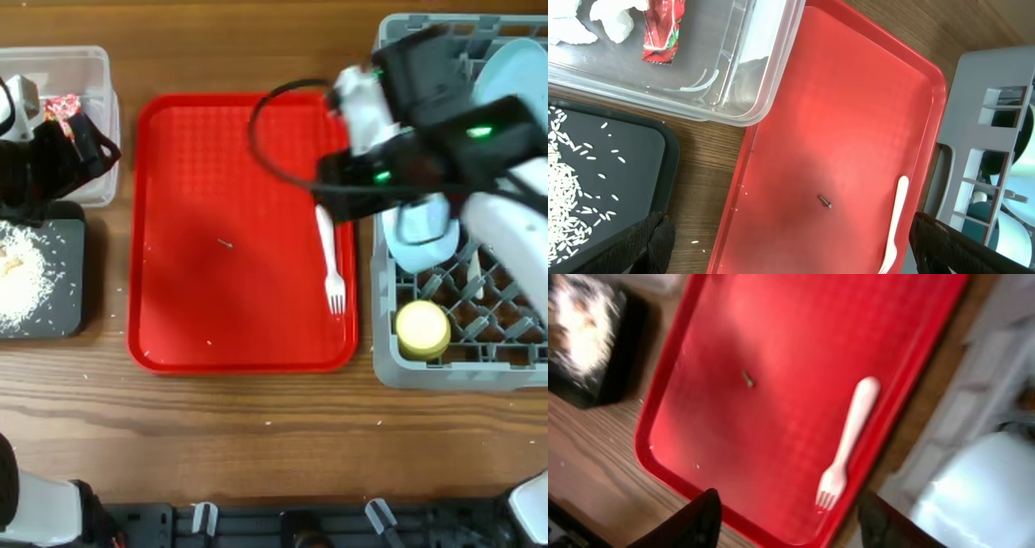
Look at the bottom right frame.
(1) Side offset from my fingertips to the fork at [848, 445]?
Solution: Looks like 6.6 cm to the right.
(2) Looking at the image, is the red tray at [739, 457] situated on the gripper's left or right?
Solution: Left, no doubt.
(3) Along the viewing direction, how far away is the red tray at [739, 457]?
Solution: That's 31.9 cm.
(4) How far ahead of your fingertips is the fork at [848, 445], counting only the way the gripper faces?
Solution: About 16.3 cm along the axis.
